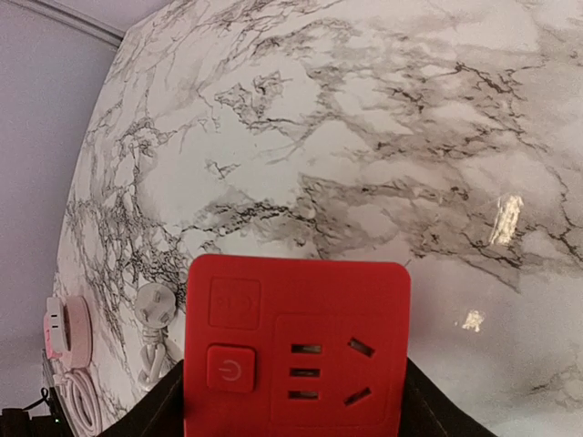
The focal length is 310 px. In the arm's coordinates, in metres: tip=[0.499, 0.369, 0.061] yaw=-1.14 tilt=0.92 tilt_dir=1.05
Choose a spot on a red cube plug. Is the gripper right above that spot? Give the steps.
Red cube plug: at (296, 341)
Going straight down, the gripper lands at: (287, 375)
Gap right in the picture ~ 0.017 m
Gap up in the picture ~ 0.014 m
Picture right, in the arm's axes = (cos(yaw), sin(yaw)) = (cos(-1.14), sin(-1.14)) = (0.418, -0.909)
Picture up, in the arm's axes = (-sin(yaw), cos(yaw)) = (0.909, 0.418)
Move = gap right * picture right + gap up * picture up = 0.017 * (0.418, -0.909) + 0.014 * (0.909, 0.418) = (0.020, -0.010) m
New position = tip + move = (0.499, 0.369) + (0.020, -0.010) = (0.519, 0.359) m
Distance to move = sqrt(0.020**2 + (-0.010)**2) = 0.022 m
Lined up (within 0.02 m)? 0.022 >= 0.02, so no
